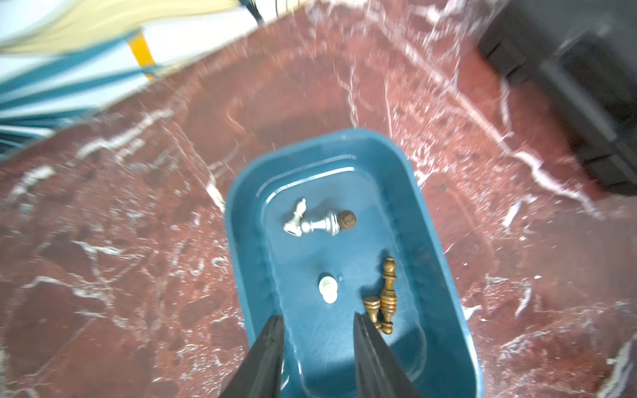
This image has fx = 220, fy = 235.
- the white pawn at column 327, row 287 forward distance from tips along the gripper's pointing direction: 10.2 cm
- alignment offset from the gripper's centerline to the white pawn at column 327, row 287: right 0.9 cm / down 9.2 cm
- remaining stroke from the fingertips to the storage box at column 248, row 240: 10.7 cm
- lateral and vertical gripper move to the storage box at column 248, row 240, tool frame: left 6.5 cm / down 4.0 cm
